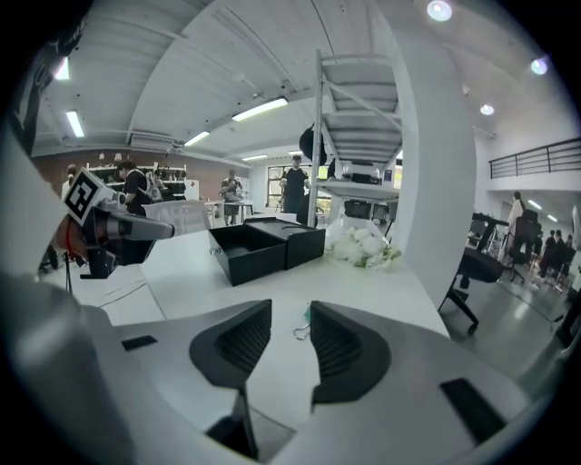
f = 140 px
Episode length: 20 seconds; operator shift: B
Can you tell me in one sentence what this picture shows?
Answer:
A fisheye view over a gripper's two black fingers shows a white table with a black box and a bunch of white flowers, in a large busy room with people in the background.
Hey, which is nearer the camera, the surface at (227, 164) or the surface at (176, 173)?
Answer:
The surface at (176, 173)
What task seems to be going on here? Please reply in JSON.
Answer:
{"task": "reaching toward a small item on the table with the gripper", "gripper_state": "open"}
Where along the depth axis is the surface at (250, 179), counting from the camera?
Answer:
About 5.24 m
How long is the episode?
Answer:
20 seconds
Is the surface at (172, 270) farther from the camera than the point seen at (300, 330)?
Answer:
Yes
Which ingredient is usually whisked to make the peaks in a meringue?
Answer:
Egg whites
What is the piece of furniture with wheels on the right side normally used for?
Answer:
It's an office chair, normally used for sitting at a desk.
